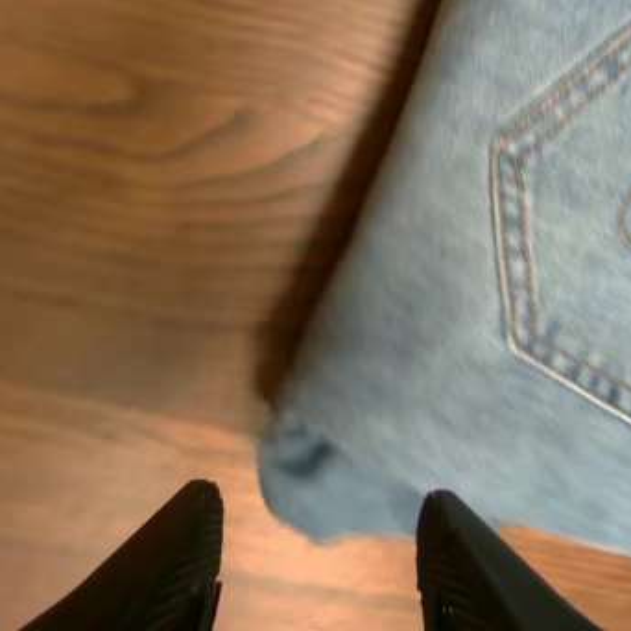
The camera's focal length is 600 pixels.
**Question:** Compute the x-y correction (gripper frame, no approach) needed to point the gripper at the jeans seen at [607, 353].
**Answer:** right: 4.4 inches, down: 2.0 inches

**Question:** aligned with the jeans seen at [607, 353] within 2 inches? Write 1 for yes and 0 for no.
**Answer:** 0

